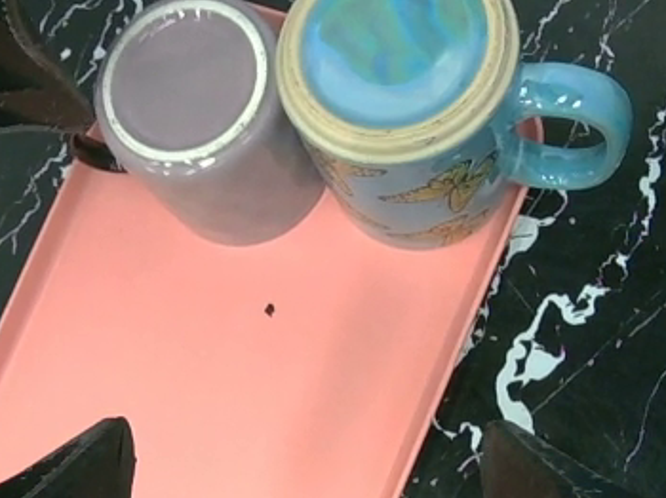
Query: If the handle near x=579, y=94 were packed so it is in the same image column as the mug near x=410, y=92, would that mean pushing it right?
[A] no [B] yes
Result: A
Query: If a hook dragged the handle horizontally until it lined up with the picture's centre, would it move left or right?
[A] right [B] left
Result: B
